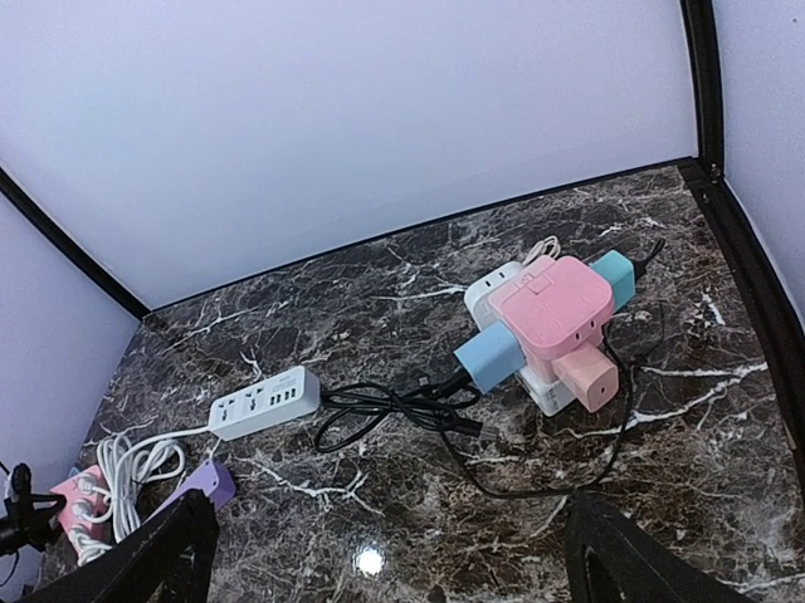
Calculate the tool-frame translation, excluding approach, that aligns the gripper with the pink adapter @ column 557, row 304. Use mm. Right: 104 millimetres, then down: 25 millimetres.
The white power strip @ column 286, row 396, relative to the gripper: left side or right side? Left.
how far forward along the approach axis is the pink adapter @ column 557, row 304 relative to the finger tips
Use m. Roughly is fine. 0.17 metres.
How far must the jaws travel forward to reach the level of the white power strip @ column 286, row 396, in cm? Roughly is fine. 32 centimetres.
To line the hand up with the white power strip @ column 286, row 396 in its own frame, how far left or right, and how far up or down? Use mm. Left: 120 millimetres, then down: 212 millimetres.
